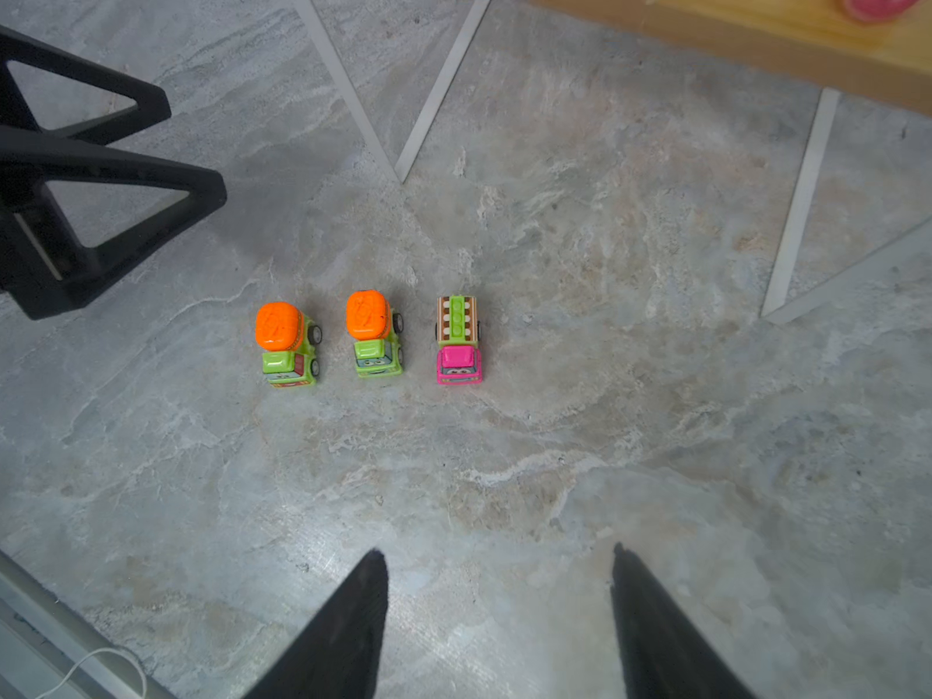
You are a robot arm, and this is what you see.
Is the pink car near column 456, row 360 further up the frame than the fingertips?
yes
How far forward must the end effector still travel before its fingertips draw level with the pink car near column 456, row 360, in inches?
6.0
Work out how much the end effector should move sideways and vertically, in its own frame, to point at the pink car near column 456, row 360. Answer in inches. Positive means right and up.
[-0.9, -1.1]
